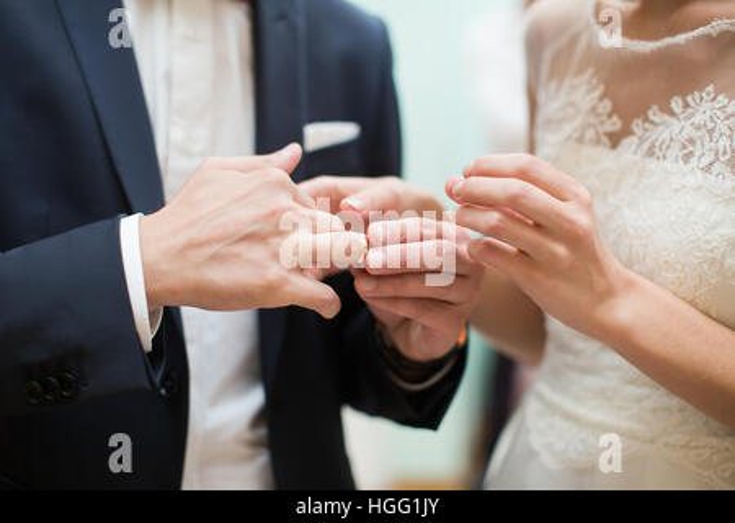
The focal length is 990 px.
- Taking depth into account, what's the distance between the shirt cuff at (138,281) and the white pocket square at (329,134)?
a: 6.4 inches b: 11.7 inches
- b: 11.7 inches
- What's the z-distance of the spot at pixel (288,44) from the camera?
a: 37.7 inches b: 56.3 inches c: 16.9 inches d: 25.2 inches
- a: 37.7 inches
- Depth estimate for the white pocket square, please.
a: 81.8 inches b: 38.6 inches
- b: 38.6 inches
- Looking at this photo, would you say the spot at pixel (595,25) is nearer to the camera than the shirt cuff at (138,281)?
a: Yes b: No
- b: No
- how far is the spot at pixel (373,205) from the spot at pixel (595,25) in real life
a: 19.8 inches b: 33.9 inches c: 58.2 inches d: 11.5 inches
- d: 11.5 inches
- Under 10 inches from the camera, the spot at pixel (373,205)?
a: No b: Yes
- a: No
